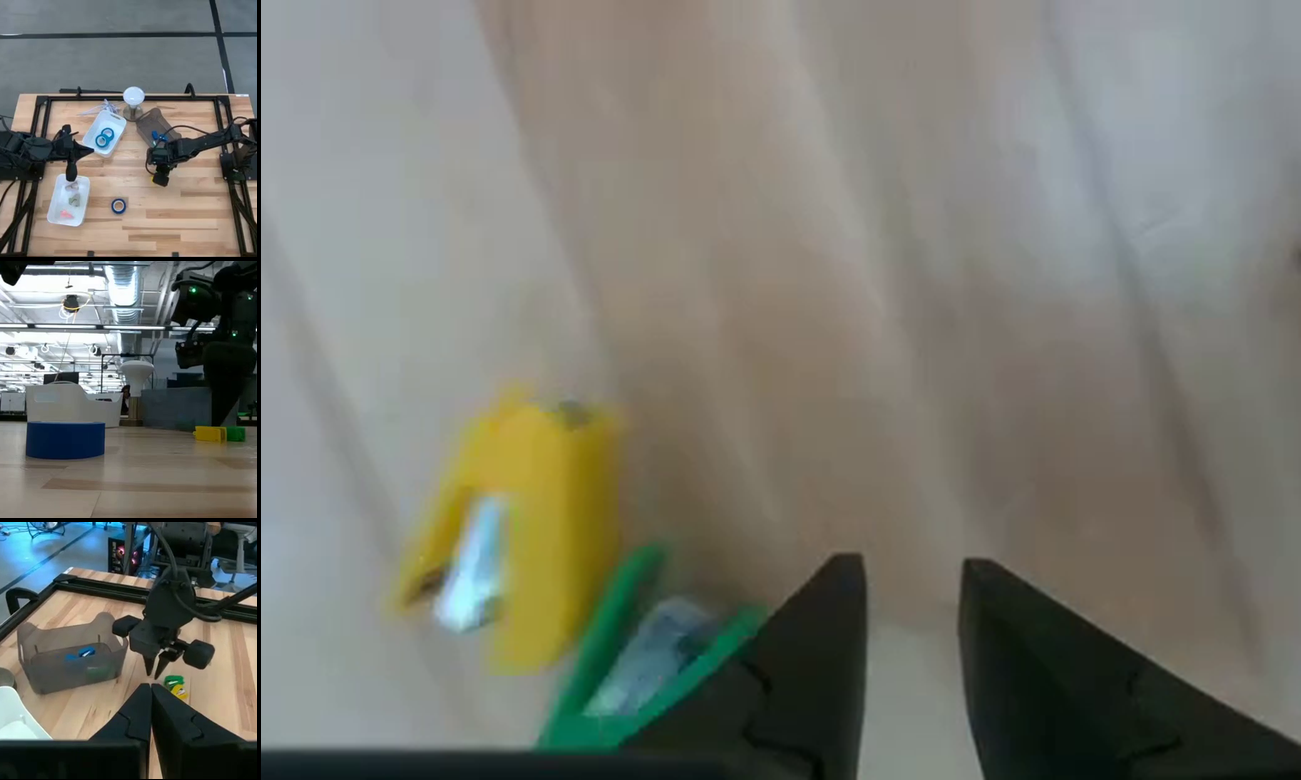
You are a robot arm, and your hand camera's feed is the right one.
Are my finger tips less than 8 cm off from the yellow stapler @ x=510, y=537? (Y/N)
Y

